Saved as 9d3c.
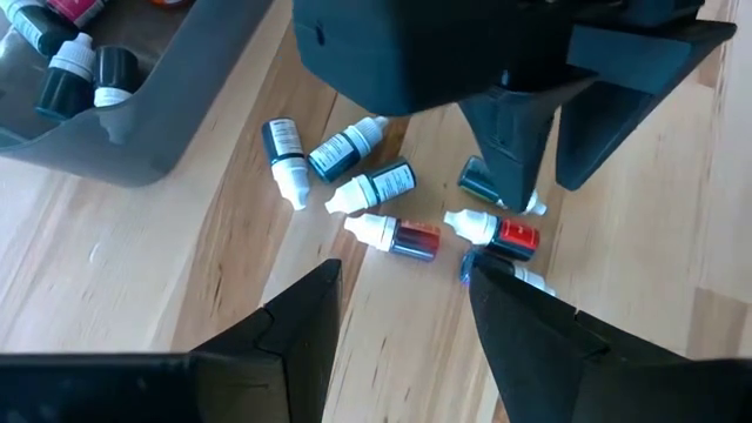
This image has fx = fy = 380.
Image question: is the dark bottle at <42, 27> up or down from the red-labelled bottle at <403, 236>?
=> Up
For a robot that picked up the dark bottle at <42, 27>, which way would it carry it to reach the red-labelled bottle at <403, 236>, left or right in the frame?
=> Right
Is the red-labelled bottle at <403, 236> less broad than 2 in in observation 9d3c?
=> Yes
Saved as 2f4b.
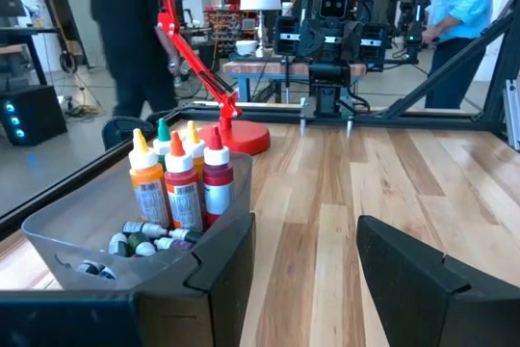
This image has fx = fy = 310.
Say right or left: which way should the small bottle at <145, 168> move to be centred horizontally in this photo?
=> Right
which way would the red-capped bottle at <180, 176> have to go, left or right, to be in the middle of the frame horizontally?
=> Right
